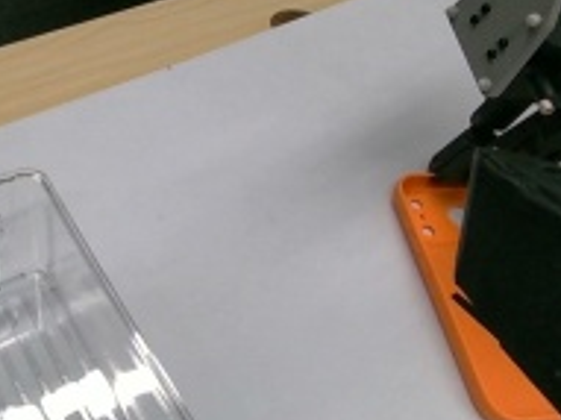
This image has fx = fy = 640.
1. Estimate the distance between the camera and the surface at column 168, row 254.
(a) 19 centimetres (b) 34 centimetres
(b)
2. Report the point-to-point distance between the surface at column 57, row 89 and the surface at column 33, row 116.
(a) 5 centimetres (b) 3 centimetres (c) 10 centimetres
(a)
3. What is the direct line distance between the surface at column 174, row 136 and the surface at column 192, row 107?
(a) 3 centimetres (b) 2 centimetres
(a)
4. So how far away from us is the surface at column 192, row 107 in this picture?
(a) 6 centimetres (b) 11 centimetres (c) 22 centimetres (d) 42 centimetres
(d)
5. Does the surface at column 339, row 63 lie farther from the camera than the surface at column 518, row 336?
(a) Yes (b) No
(a)
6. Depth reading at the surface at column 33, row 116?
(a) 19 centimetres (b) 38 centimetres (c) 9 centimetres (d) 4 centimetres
(b)
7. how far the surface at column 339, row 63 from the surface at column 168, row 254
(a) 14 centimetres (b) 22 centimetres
(b)
